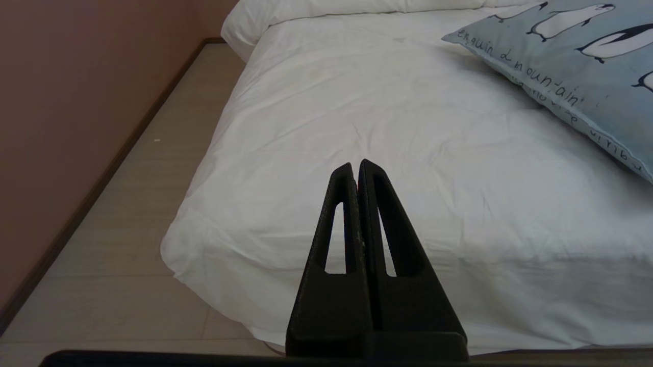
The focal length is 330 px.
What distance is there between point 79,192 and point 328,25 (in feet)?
3.581

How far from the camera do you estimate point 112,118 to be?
143.2 cm

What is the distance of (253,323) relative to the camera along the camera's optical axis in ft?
1.835

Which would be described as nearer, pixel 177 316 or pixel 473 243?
pixel 473 243

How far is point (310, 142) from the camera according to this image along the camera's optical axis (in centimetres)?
55.7

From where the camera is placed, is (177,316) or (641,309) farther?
(177,316)

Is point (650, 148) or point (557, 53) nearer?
point (650, 148)

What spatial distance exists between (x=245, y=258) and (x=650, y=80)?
2.003ft

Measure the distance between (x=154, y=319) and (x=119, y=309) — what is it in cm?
12.5

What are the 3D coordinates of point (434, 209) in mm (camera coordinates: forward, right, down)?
(457, 148, 32)

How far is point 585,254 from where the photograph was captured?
0.433m

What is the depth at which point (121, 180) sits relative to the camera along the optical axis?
4.476 feet

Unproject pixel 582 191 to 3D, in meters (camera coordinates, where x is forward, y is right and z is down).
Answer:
(0.467, 0.366, 0.009)

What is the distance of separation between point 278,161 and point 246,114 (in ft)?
0.532

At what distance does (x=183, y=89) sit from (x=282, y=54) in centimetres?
132.5

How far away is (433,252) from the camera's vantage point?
437mm

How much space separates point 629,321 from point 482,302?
0.812ft

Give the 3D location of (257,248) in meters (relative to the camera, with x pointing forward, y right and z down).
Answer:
(0.450, -0.096, 0.085)

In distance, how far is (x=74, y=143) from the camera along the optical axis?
121.2 cm

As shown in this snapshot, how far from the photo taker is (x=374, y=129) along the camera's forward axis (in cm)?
58.1

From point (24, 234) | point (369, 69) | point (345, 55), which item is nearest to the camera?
point (369, 69)

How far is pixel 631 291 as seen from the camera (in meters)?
0.472

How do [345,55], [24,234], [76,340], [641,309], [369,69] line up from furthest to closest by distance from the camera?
1. [24,234]
2. [76,340]
3. [345,55]
4. [369,69]
5. [641,309]
